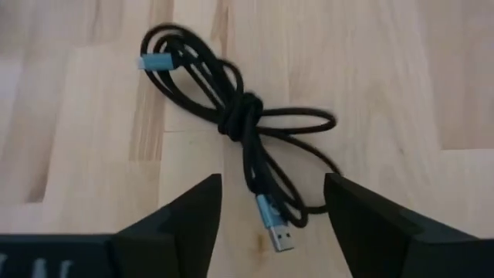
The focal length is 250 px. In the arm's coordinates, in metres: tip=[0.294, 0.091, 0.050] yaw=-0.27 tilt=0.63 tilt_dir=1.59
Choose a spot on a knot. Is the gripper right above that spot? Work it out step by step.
Knot: at (244, 108)
Going straight down, the gripper lands at: (276, 185)
Offset right in the image ≈ -0.019 m
Offset up in the image ≈ 0.047 m
Image right, in the arm's axes = (cos(yaw), sin(yaw)) = (cos(-0.27), sin(-0.27)) = (0.964, -0.267)
Image up, in the arm's axes = (-sin(yaw), cos(yaw)) = (0.267, 0.964)
Move = offset right × image right + offset up × image up = -0.019 × (0.964, -0.267) + 0.047 × (0.267, 0.964) = (-0.006, 0.050) m
Goal = tip + move = (0.294, 0.091) + (-0.006, 0.050) = (0.288, 0.141) m
Length of the move = √((-0.006)² + 0.050²) = 0.050 m
Lined up (within 0.02 m)? 0.050 ≥ 0.02, so no
